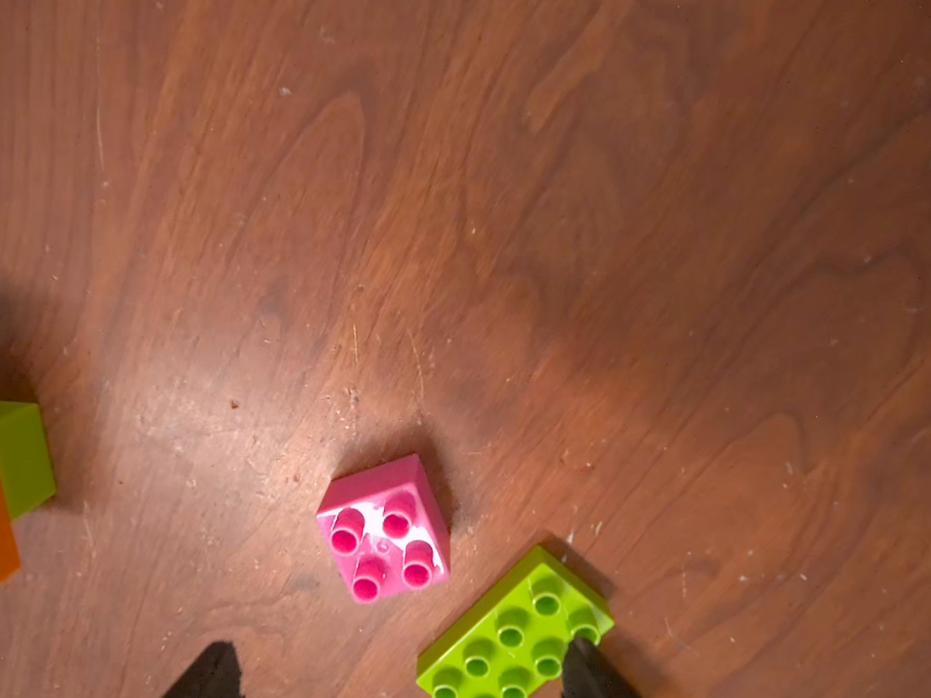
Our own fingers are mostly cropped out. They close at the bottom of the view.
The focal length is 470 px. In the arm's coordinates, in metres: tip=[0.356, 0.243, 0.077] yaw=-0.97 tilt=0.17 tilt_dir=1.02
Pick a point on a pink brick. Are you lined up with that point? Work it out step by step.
Pink brick: at (380, 521)
Going straight down, the gripper lands at: (421, 541)
Gap right in the picture ≈ -0.012 m
Gap up in the picture ≈ 0.004 m
Picture right, in the arm's axes = (cos(yaw), sin(yaw)) = (cos(-0.97), sin(-0.97)) = (0.565, -0.825)
Picture up, in the arm's axes = (-sin(yaw), cos(yaw)) = (0.825, 0.565)
Move = gap right × picture right + gap up × picture up = -0.012 × (0.565, -0.825) + 0.004 × (0.825, 0.565) = (-0.003, 0.012) m
New position = tip + move = (0.356, 0.243) + (-0.003, 0.012) = (0.353, 0.255) m
Distance to move = √((-0.003)² + 0.012²) = 0.012 m
Lined up (within 0.02 m)? 0.012 < 0.02, so yes
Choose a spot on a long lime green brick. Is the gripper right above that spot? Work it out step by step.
Long lime green brick: at (498, 653)
Going straight down, the gripper lands at: (421, 541)
Gap right in the picture ≈ 0.027 m
Gap up in the picture ≈ -0.046 m
Picture right, in the arm's axes = (cos(yaw), sin(yaw)) = (cos(-0.97), sin(-0.97)) = (0.565, -0.825)
Picture up, in the arm's axes = (-sin(yaw), cos(yaw)) = (0.825, 0.565)
Move = gap right × picture right + gap up × picture up = 0.027 × (0.565, -0.825) + (-0.046) × (0.825, 0.565) = (-0.023, -0.048) m
New position = tip + move = (0.356, 0.243) + (-0.023, -0.048) = (0.333, 0.195) m
Distance to move = √((-0.023)² + (-0.048)²) = 0.053 m
Lined up (within 0.02 m)? 0.053 ≥ 0.02, so no
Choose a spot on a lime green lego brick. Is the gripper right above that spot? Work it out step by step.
Lime green lego brick: at (14, 418)
Going straight down, the gripper lands at: (421, 541)
Gap right in the picture ≈ -0.131 m
Gap up in the picture ≈ 0.026 m
Picture right, in the arm's axes = (cos(yaw), sin(yaw)) = (cos(-0.97), sin(-0.97)) = (0.565, -0.825)
Picture up, in the arm's axes = (-sin(yaw), cos(yaw)) = (0.825, 0.565)
Move = gap right × picture right + gap up × picture up = -0.131 × (0.565, -0.825) + 0.026 × (0.825, 0.565) = (-0.053, 0.123) m
New position = tip + move = (0.356, 0.243) + (-0.053, 0.123) = (0.303, 0.366) m
Distance to move = √((-0.053)² + 0.123²) = 0.134 m
Lined up (within 0.02 m)? 0.134 ≥ 0.02, so no
